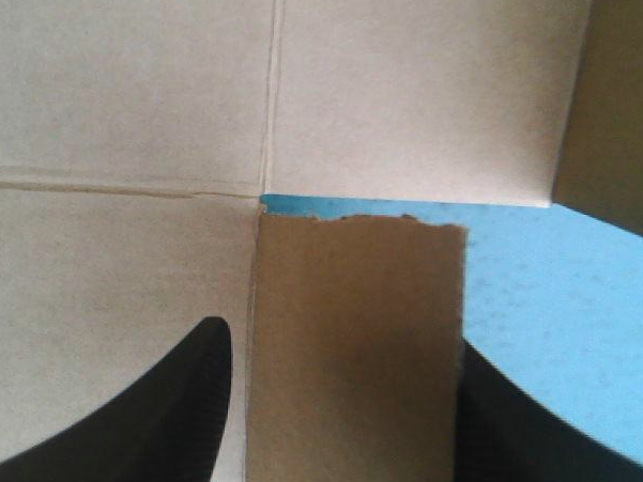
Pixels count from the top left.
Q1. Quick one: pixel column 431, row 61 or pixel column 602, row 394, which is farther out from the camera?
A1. pixel column 602, row 394

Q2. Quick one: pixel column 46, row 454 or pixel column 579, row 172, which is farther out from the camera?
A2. pixel column 579, row 172

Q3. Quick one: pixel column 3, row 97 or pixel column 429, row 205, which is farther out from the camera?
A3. pixel column 429, row 205

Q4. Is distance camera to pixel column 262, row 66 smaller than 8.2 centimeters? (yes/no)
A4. no

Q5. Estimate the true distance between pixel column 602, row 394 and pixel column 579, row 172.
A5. approx. 10 centimeters

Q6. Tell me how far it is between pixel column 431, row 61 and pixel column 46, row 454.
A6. approx. 15 centimeters

